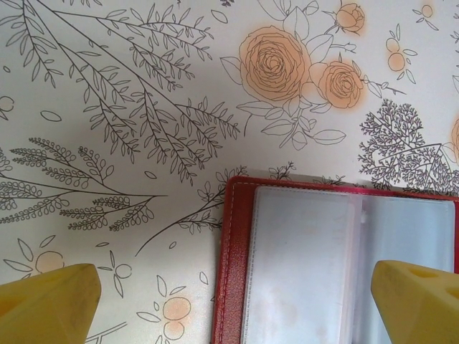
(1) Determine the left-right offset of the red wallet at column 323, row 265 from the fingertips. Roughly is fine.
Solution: Right 2 inches
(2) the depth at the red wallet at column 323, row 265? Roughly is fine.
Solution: 6 inches
